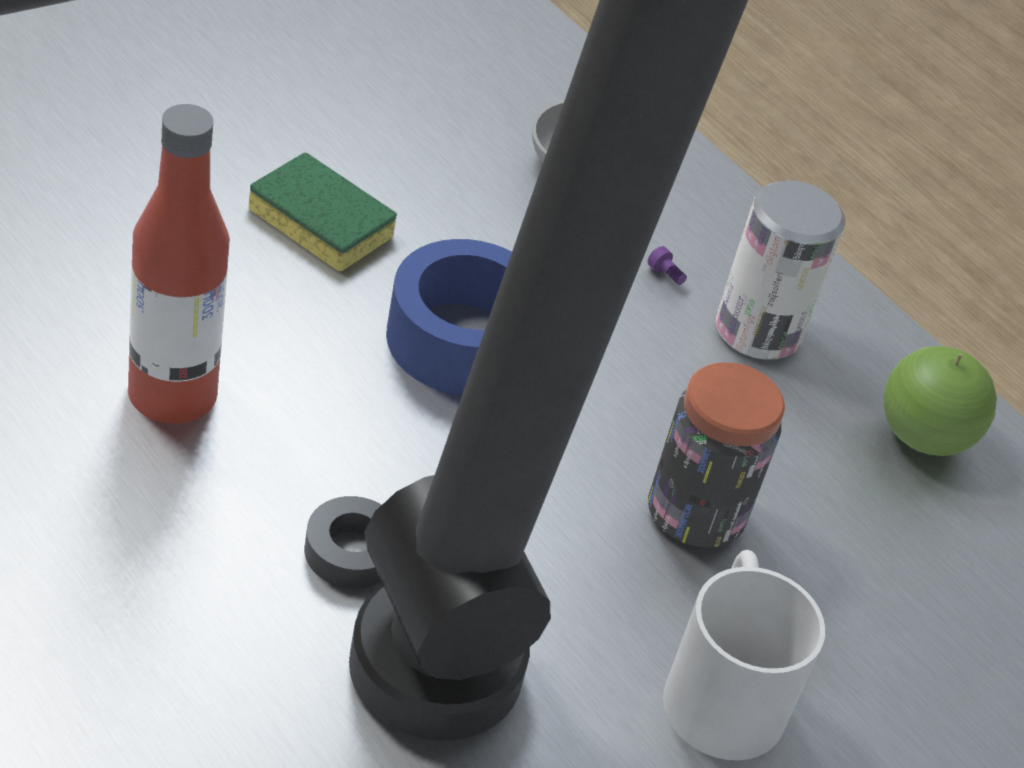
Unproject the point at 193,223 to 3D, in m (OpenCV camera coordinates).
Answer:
(-0.193, -0.097, 1.183)

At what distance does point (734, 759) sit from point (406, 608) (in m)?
0.23

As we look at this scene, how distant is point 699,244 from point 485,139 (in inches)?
7.64

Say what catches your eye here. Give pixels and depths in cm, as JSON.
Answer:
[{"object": "mug", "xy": [754, 633], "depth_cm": 120.2}, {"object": "jar", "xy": [716, 454], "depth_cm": 122.0}]

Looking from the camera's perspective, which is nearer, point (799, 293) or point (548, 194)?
point (548, 194)

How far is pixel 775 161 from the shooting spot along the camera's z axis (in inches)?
110.29

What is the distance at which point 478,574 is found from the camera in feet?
3.51

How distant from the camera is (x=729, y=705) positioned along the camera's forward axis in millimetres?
1137

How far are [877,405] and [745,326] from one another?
112 mm

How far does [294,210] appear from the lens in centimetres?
142.2

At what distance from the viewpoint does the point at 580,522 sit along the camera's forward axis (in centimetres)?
128.7

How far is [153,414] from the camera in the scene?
128.6 cm

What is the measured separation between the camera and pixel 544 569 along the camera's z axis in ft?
4.12

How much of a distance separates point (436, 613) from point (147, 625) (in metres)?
0.21

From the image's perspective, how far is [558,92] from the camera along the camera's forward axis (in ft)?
5.30

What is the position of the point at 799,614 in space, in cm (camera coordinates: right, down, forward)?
(17.2, 13.8, 116.6)

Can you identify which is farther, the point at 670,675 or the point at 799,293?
the point at 799,293

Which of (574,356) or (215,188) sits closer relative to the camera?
(574,356)
